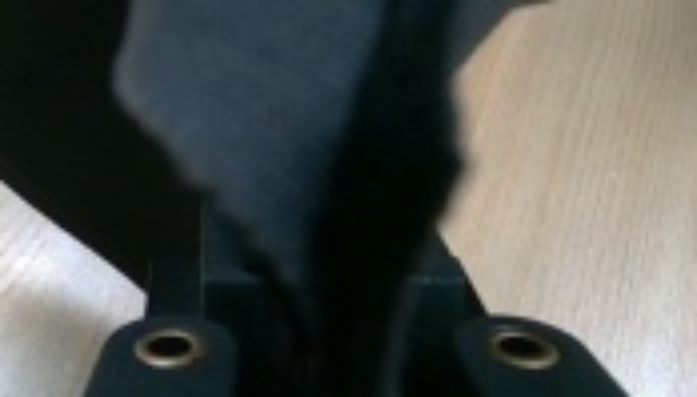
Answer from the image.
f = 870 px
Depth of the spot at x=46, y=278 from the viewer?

Around 293 mm.

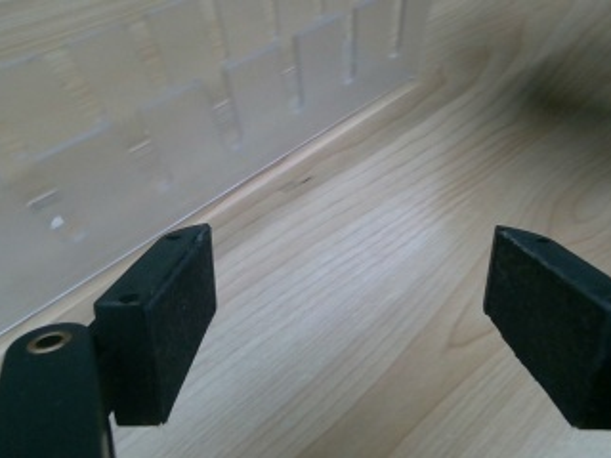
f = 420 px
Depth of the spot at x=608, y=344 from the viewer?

Around 73 mm.

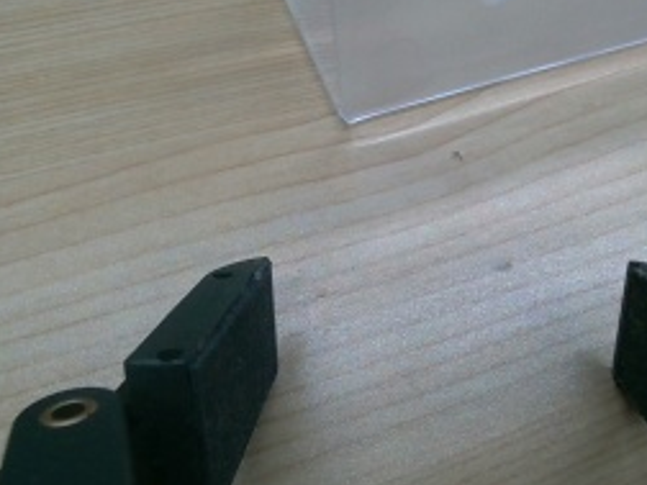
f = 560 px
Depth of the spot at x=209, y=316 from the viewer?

Around 85 mm.

